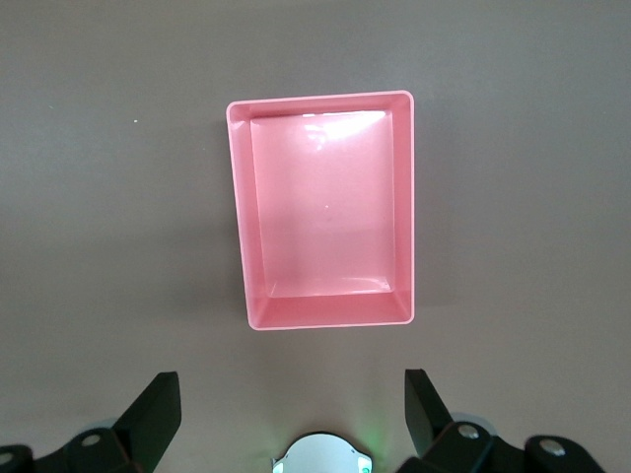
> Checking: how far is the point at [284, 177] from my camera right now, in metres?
It's 0.607 metres away.
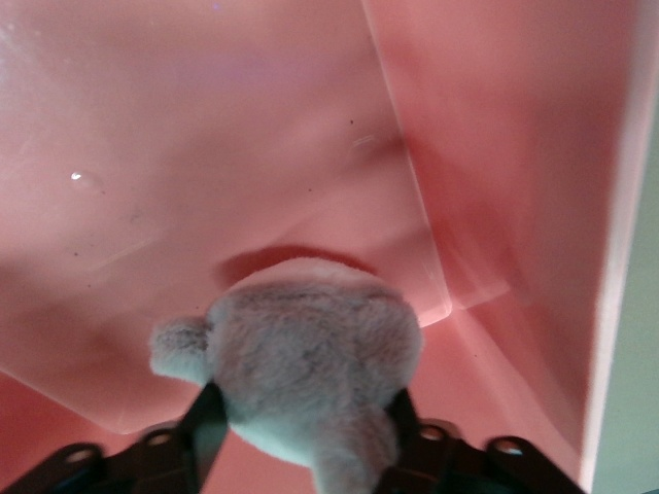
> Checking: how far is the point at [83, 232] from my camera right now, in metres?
It's 0.152 metres away.
